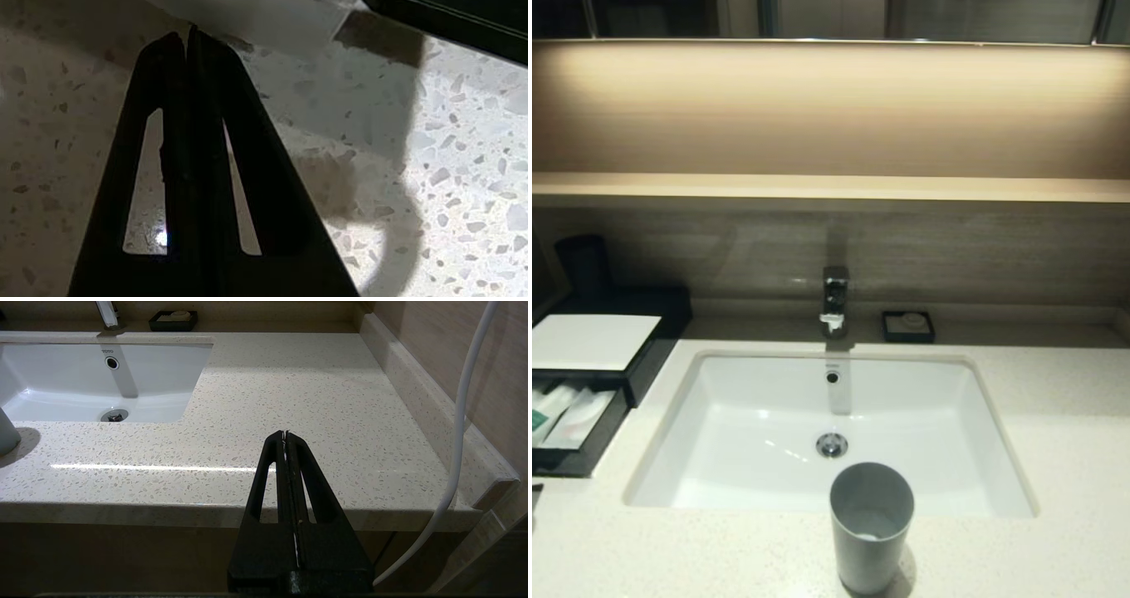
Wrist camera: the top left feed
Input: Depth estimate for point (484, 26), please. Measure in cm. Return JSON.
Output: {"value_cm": 9.8}
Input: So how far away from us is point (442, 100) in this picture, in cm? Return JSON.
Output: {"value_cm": 16.0}
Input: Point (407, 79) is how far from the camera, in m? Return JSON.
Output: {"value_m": 0.158}
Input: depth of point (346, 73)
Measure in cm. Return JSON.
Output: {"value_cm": 15.6}
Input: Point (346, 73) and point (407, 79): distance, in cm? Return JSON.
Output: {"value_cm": 1.4}
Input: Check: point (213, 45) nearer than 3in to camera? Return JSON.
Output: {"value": false}
